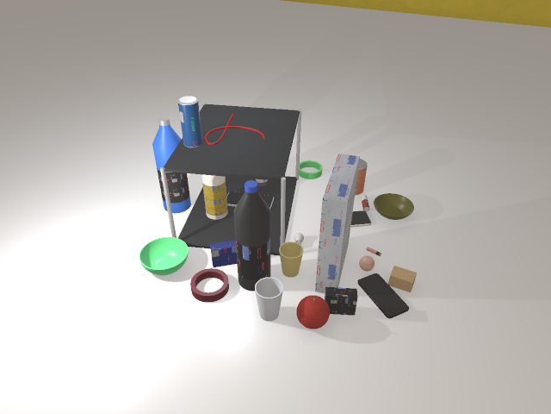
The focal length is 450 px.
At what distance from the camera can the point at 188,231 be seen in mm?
1375

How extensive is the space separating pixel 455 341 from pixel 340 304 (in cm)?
28.5

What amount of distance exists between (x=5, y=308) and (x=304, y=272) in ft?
2.521

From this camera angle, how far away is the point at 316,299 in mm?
1073

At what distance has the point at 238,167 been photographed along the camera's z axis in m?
1.183

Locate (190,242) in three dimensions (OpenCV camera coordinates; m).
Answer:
(-0.250, 0.106, 1.334)

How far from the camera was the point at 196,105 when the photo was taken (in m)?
1.201

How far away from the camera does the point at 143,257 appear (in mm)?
1247

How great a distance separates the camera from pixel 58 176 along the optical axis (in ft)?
5.363

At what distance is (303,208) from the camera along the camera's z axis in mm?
1486

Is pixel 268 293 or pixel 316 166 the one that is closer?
pixel 268 293

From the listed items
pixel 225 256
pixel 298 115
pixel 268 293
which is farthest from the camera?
pixel 298 115

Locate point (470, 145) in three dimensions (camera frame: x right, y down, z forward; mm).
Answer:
(801, -253, 1832)

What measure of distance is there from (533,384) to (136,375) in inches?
34.29

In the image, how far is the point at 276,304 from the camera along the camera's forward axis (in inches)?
42.40

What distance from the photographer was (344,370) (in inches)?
39.51

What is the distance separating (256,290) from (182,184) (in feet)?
1.608

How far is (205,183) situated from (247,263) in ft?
1.091

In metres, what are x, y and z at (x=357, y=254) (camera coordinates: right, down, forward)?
(0.240, 0.137, 1.309)

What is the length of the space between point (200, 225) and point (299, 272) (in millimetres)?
356

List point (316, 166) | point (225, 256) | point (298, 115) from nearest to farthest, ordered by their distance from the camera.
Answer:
point (225, 256)
point (298, 115)
point (316, 166)

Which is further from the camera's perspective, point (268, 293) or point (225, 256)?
point (225, 256)
